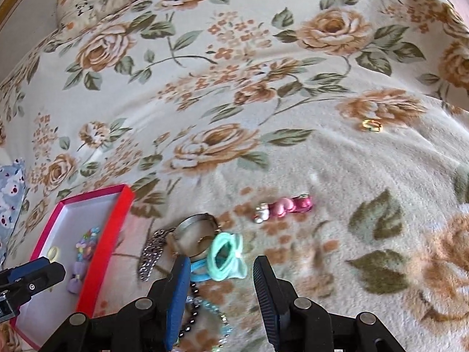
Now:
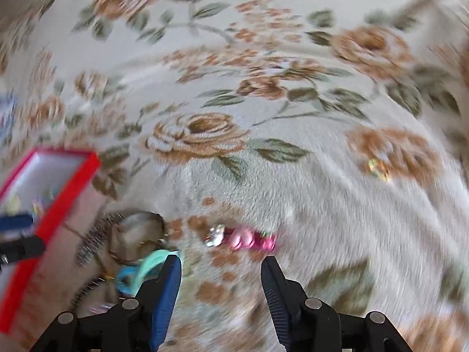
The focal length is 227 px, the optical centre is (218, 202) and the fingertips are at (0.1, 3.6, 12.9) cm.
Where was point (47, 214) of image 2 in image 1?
[95, 251]
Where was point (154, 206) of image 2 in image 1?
[200, 210]
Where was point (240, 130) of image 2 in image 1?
[250, 131]
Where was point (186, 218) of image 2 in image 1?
[232, 209]
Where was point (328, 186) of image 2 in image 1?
[337, 150]
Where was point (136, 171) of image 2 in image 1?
[171, 189]
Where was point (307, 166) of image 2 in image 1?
[315, 141]
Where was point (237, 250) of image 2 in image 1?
[283, 217]
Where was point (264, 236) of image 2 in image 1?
[301, 199]
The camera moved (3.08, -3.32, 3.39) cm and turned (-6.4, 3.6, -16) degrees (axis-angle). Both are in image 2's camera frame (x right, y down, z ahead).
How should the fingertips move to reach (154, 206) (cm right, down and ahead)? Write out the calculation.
Match in image 1: (200, 210)
Lens distortion: small
Without the rotation = (200, 210) rotated by (6.4, -3.6, 16) degrees = (188, 178)
Disparity in x = 188 − 154 = 34 px
Pixels from centre = 188 − 218 = -30 px
Depth = (focal length × move right − pixels from centre × move ahead) ÷ disparity = (227 × 3.08 − (-30) × 3.39) ÷ 34 = (699.16 − (-101.7)) ÷ 34 = 800.86 ÷ 34 = 23.6 cm
Right of the camera = (x − centre x) × depth ÷ focal length = (154 − 218) × 23.6 ÷ 227 = -6.7 cm
Down from the camera = (y − centre y) × depth ÷ focal length = (206 − 202) × 23.6 ÷ 227 = 0.4 cm
Offset = (right, down, depth) − fingertips = (-6.7, 0.4, 23.6) − (0.1, 3.6, 12.9) = (-6.8, -3.2, 10.7) cm
Is that point where the fingertips would close? no
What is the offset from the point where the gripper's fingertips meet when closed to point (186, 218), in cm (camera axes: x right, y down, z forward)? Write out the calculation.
Match in image 1: (232, 209)
Lens distortion: small
Without the rotation = (232, 209) rotated by (6.4, -3.6, 16) degrees = (219, 186)
Disparity in x = 219 − 186 = 33 px
Pixels from centre = 219 − 218 = 1 px
Depth = (focal length × move right − pixels from centre × move ahead) ÷ disparity = (227 × 3.08 − 1 × 3.39) ÷ 33 = (699.16 − 3.39) ÷ 33 = 695.77 ÷ 33 = 21.1 cm
Right of the camera = (x − centre x) × depth ÷ focal length = (186 − 218) × 21.1 ÷ 227 = -3.0 cm
Down from the camera = (y − centre y) × depth ÷ focal length = (218 − 202) × 21.1 ÷ 227 = 1.5 cm
Offset = (right, down, depth) − fingertips = (-3.0, 1.5, 21.1) − (0.1, 3.6, 12.9) = (-3.1, -2.1, 8.2) cm
Is that point where the fingertips would close? no
